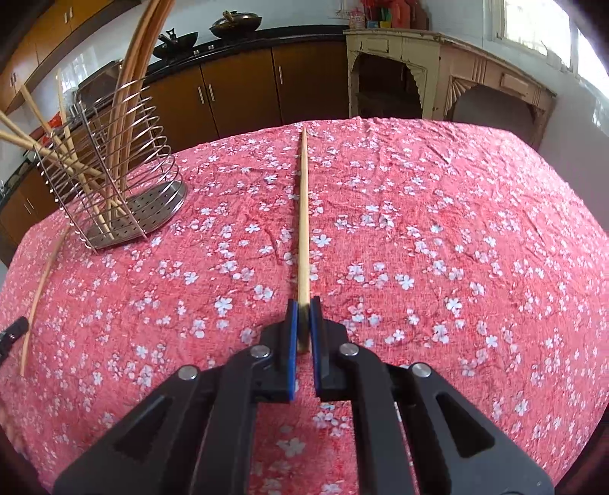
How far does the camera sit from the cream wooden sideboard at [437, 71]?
41.4 cm.
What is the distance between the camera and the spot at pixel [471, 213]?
17.2 cm.
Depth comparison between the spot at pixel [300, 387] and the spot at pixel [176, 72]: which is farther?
The spot at pixel [176, 72].
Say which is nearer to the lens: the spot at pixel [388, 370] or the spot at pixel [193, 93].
The spot at pixel [388, 370].
